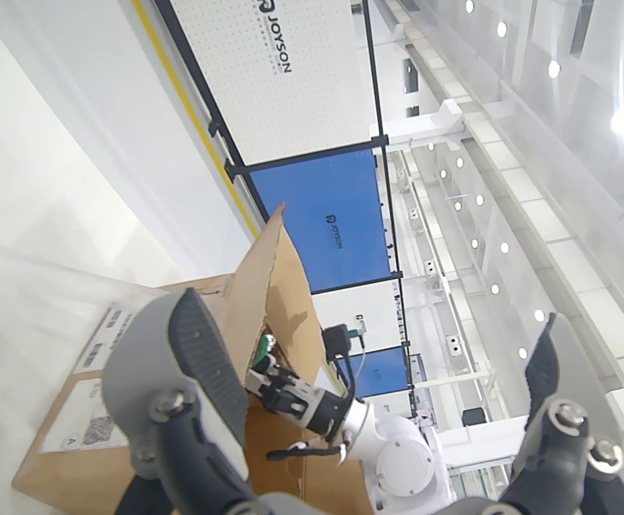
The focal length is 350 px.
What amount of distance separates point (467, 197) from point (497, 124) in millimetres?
1528

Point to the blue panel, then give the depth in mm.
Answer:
(329, 228), 3051 mm

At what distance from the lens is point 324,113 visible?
95.51 inches

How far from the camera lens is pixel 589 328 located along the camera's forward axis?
4.496m

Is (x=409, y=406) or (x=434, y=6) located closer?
(x=409, y=406)

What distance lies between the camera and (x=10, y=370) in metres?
0.337

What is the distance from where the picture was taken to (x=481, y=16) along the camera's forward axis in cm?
650.9

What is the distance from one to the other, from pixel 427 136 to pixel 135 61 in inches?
236.91

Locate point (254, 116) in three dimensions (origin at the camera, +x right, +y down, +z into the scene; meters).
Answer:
(-0.372, -0.928, 2.482)

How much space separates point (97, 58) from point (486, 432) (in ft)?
20.497

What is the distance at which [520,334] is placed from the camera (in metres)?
6.124

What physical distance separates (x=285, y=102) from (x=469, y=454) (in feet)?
18.289

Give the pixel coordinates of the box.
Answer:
[84, 481]

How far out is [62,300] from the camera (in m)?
0.410

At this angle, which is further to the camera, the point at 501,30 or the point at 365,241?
the point at 501,30

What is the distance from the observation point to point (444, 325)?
6.769m

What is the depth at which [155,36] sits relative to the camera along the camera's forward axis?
216.1cm

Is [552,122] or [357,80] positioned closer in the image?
[357,80]

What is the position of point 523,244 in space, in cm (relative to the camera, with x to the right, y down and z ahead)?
(377.2, -27.0, 570.9)

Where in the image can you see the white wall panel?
[275,34]
